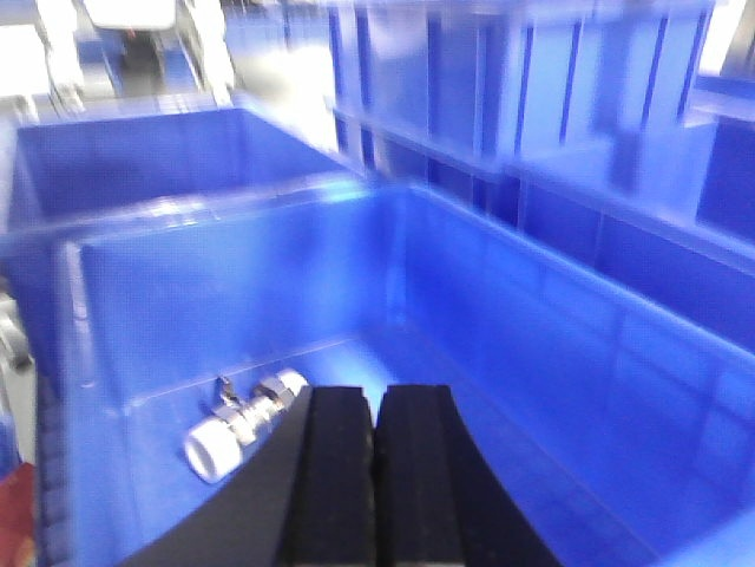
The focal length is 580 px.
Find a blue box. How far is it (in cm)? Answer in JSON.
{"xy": [614, 319], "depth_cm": 36.9}
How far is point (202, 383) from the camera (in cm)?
52.4
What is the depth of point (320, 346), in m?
0.567
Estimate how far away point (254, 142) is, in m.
0.889
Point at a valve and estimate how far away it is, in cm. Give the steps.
Position in the image: (242, 423)
Edges: (192, 468), (269, 377)
Size in the image = sqrt((269 - 192)**2 + (468 - 377)**2) = 119 px
Real size ~ 9.1 cm
Distance from the camera = focal length * real size / size in the image = 580 * 9.1 / 119 = 44.4 cm
